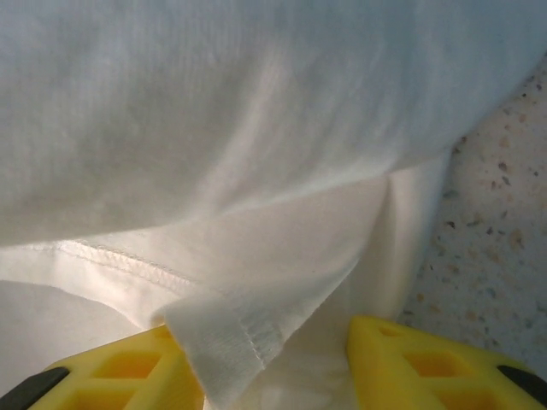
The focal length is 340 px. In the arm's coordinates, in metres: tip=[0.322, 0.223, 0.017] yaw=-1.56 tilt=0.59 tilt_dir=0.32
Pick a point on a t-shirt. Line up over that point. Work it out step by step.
T-shirt: pixel (256, 128)
Spot straight below the gripper: (279, 332)
Error right in the picture ≈ -0.004 m
Error up in the picture ≈ 0.057 m
Picture right, in the arm's axes = (cos(yaw), sin(yaw)) = (cos(-1.56), sin(-1.56)) = (0.011, -1.000)
Picture up, in the arm's axes = (-sin(yaw), cos(yaw)) = (1.000, 0.011)
Move = error right × picture right + error up × picture up = -0.004 × (0.011, -1.000) + 0.057 × (1.000, 0.011) = (0.057, 0.005) m
New position = tip + move = (0.322, 0.223) + (0.057, 0.005) = (0.379, 0.228) m
Length of the move = √(0.057² + 0.005²) = 0.057 m
Already lined up (within 0.02 m)? 0.057 ≥ 0.02, so no
